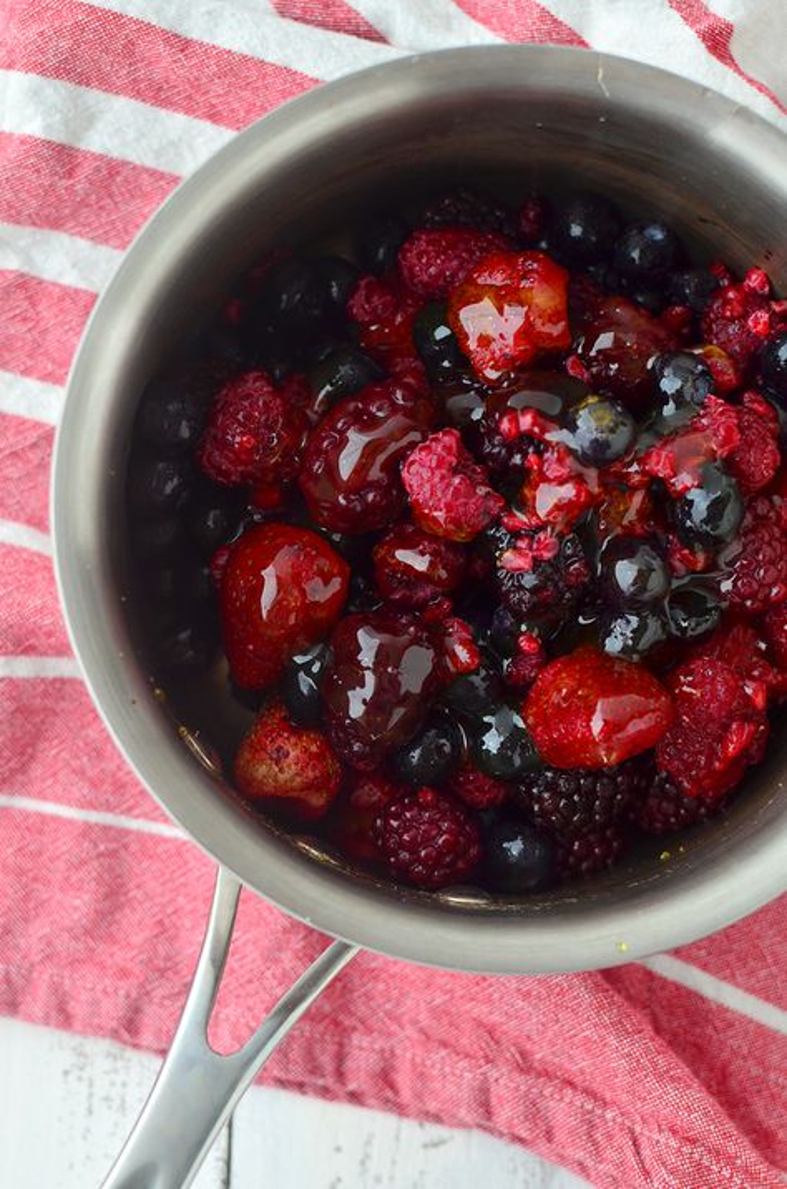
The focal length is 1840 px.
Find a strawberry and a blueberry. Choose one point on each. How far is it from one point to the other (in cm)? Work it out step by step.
Strawberry: at (278, 598), depth ≈ 33.9 cm
Blueberry: at (709, 510), depth ≈ 32.9 cm
Gap across the image ≈ 8.0 cm
Depth gap = 33.9 − 32.9 = 1.0 cm
Straight-line distance = √(gap across the image² + depth gap²) = √(8.0² + 1.0²) = 8.1 cm
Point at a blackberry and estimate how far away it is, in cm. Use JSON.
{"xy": [580, 797], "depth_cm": 35.0}
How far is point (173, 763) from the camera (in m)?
0.323
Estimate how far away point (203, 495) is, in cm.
35.5
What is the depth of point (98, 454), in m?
0.321
